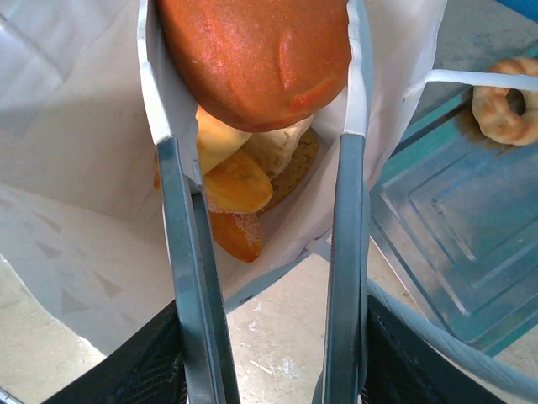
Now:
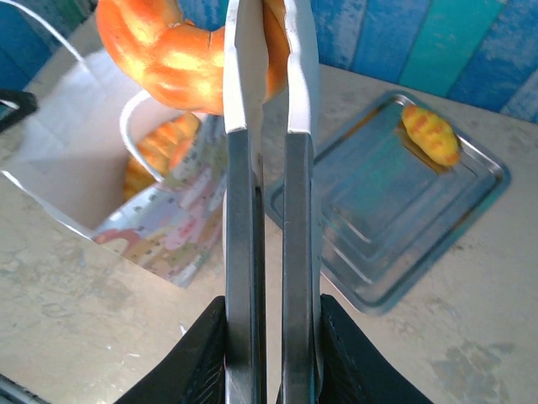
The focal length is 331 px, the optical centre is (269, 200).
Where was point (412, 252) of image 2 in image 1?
[530, 283]
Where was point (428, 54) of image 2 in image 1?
out of view
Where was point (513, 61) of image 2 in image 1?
out of view
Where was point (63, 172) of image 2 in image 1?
[58, 130]
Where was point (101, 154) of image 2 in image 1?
[126, 92]
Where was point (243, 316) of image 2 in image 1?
moved
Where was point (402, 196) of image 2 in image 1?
[531, 204]
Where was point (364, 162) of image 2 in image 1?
[488, 144]
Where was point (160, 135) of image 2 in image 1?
hidden
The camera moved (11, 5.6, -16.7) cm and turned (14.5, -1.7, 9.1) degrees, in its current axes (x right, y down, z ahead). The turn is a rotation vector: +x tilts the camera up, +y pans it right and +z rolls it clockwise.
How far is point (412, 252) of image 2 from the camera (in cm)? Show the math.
In image 1: (530, 283)
Lens distortion: small
Corrected for the turn = (530, 283) rotated by (-14.5, 1.7, -9.1) degrees = (588, 333)
Disparity in x = 588 - 412 = 176 px
Pixels from centre = 588 - 269 = 319 px
Depth = (focal length × move right - pixels from centre × move ahead) / disparity = (331 × 11 - 319 × (-16.7)) / 176 = (3641 - (-5327.3)) / 176 = 8968.3 / 176 = 51.0 cm
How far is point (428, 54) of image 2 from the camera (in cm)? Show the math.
In image 1: out of view, so can't triangulate
Depth ≈ 56.8 cm
